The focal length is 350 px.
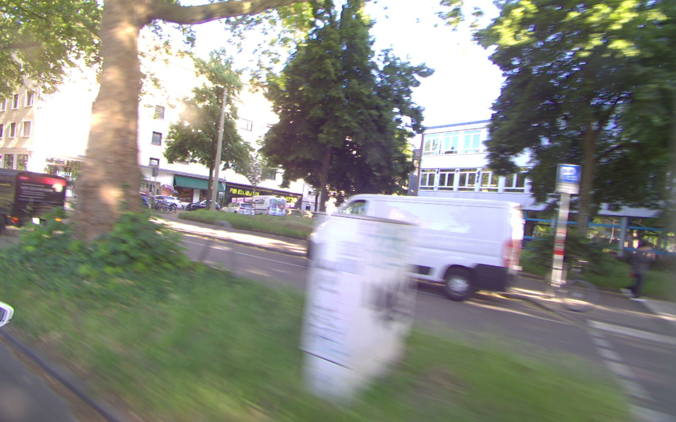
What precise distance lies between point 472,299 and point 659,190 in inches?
477

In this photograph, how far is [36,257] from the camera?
182 inches

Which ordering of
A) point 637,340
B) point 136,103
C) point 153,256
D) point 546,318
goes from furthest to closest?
point 546,318
point 637,340
point 136,103
point 153,256

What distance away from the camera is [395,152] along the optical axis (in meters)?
16.1

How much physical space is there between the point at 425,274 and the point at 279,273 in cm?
336

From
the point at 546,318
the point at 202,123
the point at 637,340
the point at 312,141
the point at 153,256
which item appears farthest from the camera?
the point at 202,123

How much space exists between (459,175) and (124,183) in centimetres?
3435

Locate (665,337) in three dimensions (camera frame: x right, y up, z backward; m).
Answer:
(5.88, -2.04, -6.27)

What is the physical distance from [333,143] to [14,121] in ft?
131

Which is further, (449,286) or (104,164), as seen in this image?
(449,286)

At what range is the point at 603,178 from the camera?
14315 millimetres

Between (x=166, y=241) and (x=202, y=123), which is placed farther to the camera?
(x=202, y=123)

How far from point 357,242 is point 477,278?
5.64 meters

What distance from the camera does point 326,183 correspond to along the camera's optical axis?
62.3ft

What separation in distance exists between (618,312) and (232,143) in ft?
91.6

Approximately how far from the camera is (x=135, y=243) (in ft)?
15.8

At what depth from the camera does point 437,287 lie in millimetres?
9218

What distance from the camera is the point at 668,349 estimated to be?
560cm

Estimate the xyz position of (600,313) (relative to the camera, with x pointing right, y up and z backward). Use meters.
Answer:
(5.75, -1.98, -7.67)

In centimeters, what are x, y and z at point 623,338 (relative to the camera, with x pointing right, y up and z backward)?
(491, -196, -602)

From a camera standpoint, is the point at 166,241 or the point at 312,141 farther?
the point at 312,141

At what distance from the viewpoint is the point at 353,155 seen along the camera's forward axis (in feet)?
66.8

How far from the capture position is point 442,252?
25.1ft
